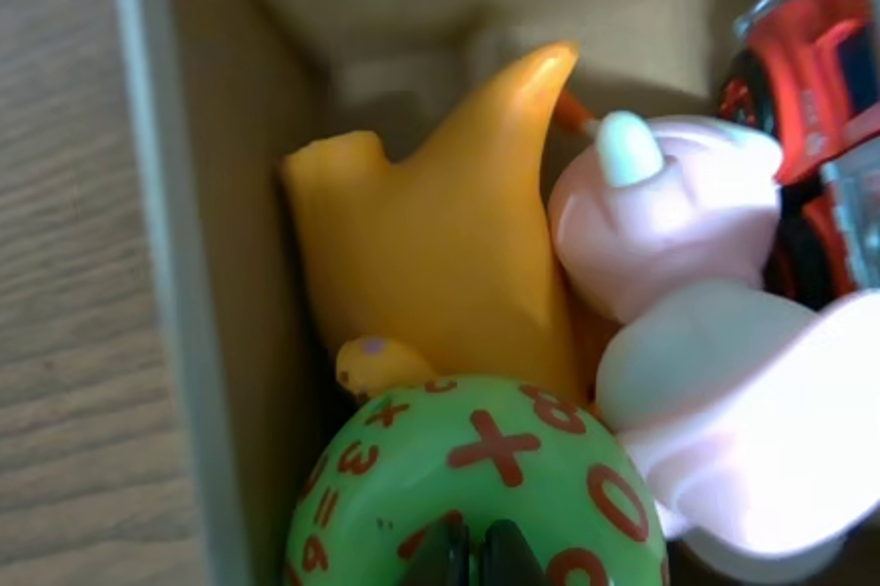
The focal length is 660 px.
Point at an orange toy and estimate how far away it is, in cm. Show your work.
Location: (431, 274)
Edges: (298, 229), (545, 224)
Size in the image = √((545 - 298)² + (229 - 224)²) = 247 px
True size ≈ 5.4 cm
Distance from the camera = focal length × true size / size in the image = 660 × 5.4 / 247 = 14.4 cm
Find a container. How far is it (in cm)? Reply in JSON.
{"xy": [288, 53], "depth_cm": 17.8}
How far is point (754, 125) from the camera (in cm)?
15.9
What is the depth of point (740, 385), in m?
0.112
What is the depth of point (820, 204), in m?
0.145
